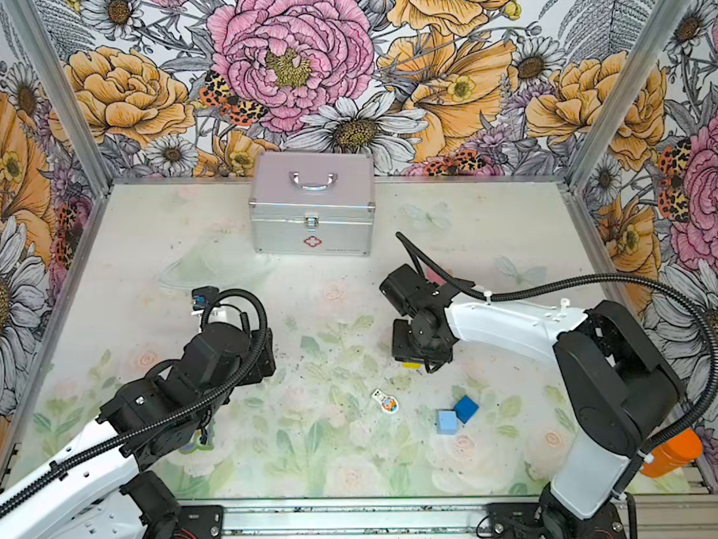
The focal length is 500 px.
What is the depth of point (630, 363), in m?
0.524
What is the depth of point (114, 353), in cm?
94.6
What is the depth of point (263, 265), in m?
1.075
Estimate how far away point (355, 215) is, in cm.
99.7
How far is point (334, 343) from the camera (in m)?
0.963
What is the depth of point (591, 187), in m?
1.230
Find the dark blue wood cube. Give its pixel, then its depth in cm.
(465, 408), 85.6 cm
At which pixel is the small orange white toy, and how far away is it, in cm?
(389, 404), 86.9 cm
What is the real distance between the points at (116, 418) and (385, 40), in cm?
81.9
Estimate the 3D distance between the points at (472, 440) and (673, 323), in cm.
46.4
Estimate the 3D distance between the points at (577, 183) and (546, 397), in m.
0.610
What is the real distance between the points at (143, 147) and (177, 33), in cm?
33.2
